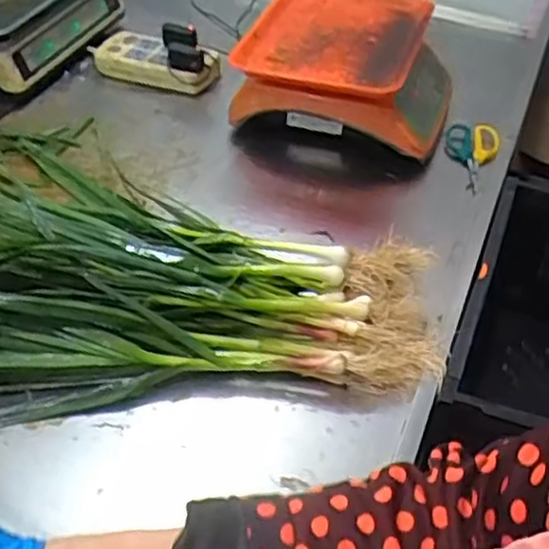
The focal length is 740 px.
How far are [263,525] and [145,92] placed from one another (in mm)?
921

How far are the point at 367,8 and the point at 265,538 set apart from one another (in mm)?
957

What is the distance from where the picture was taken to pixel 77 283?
75.4cm

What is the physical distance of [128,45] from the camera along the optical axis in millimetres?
1195

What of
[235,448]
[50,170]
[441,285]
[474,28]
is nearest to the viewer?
[235,448]

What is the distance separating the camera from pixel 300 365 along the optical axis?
2.429ft

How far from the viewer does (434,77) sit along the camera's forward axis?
1.064 m

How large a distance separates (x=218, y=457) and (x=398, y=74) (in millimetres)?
649

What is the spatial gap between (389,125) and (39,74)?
533 mm

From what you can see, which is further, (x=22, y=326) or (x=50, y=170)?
(x=50, y=170)

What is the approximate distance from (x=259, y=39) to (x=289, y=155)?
0.545ft

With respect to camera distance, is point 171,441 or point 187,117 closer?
point 171,441

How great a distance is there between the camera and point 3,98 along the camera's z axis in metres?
1.123

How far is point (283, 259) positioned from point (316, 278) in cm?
4.6

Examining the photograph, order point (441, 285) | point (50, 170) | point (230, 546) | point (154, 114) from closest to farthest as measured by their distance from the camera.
point (230, 546) < point (441, 285) < point (50, 170) < point (154, 114)

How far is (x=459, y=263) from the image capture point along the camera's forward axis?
87.5cm

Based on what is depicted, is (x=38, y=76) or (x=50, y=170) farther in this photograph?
(x=38, y=76)

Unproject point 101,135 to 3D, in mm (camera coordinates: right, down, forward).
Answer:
(-239, -192, 1067)

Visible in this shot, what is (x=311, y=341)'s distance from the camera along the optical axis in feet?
2.480

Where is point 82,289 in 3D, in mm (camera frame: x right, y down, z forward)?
(-192, 16, 753)

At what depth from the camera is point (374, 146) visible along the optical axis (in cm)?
101.7

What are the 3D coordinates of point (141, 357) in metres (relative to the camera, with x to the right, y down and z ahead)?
(-0.131, 0.084, 0.739)

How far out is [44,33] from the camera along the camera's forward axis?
1.145m
